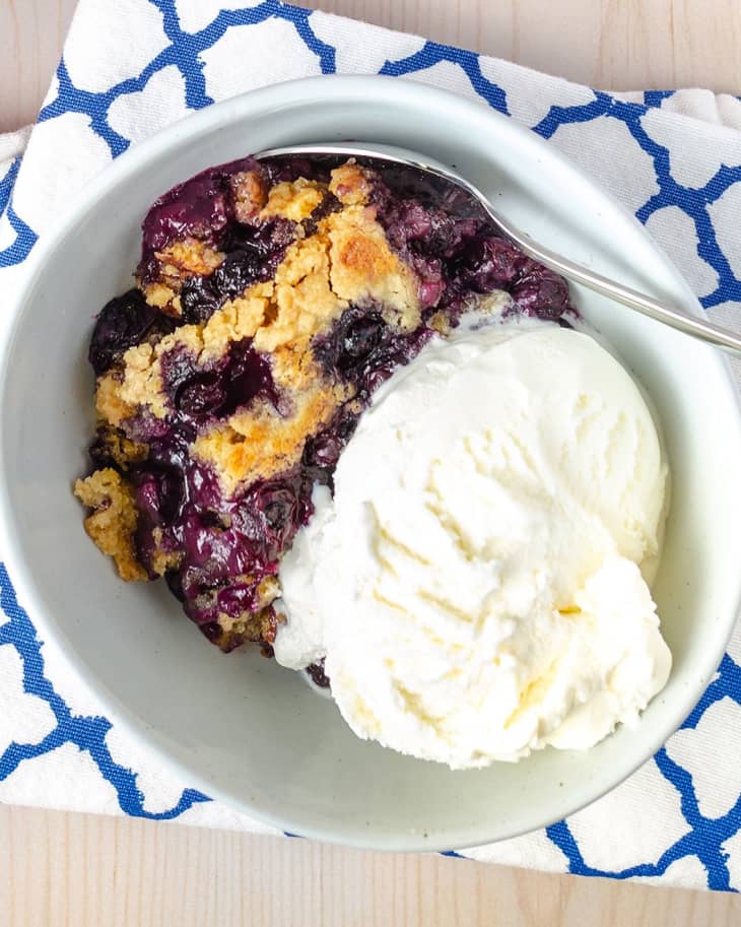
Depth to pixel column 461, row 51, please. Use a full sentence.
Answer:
In camera coordinates, pixel column 461, row 51 has a depth of 0.294 metres.
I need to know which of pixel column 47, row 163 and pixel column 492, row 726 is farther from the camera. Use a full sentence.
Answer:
Ranking pixel column 47, row 163 and pixel column 492, row 726 by depth, the farther comes out as pixel column 47, row 163.
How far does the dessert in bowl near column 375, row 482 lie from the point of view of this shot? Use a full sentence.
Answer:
Relative to the camera, the dessert in bowl near column 375, row 482 sits at a depth of 0.254 metres.
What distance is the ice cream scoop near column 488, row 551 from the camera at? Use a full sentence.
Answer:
The estimated depth of the ice cream scoop near column 488, row 551 from the camera is 0.251 metres.
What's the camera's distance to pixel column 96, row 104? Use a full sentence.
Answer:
The depth of pixel column 96, row 104 is 0.295 metres.
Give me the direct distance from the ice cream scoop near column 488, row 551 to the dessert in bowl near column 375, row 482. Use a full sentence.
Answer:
In the real scene, the ice cream scoop near column 488, row 551 and the dessert in bowl near column 375, row 482 are separated by 0.023 metres, point to point.
